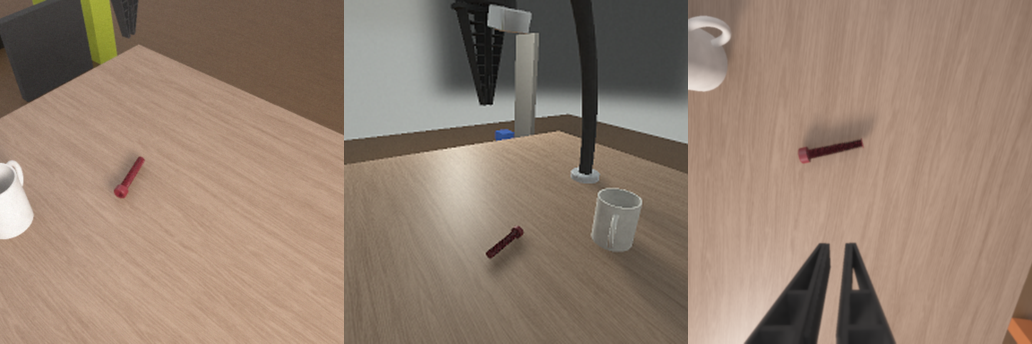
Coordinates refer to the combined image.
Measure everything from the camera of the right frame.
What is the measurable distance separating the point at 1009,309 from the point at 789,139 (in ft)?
1.653

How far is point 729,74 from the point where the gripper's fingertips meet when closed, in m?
0.355

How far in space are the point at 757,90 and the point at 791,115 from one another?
0.060 meters

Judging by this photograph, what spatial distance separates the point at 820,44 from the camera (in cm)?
34.4

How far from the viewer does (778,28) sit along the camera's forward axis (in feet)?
1.113

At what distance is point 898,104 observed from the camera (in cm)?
36.4

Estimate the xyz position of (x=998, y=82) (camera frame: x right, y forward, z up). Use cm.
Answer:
(20.7, 35.8, 13.4)

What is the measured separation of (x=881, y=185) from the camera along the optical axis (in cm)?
39.4

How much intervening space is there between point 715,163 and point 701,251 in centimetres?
16.5

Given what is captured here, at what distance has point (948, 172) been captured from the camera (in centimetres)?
39.0

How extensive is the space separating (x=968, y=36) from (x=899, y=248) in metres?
0.346

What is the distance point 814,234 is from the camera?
413 millimetres

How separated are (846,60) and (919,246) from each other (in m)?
0.325

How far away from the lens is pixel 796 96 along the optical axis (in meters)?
0.361

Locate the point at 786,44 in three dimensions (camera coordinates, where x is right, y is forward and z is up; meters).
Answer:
(-0.105, 0.344, 0.183)

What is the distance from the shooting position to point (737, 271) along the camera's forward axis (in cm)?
42.9

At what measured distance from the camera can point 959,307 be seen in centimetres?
45.1

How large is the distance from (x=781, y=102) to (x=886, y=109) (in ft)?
0.523

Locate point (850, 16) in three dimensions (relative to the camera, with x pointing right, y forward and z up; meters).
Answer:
(-0.014, 0.336, 0.218)
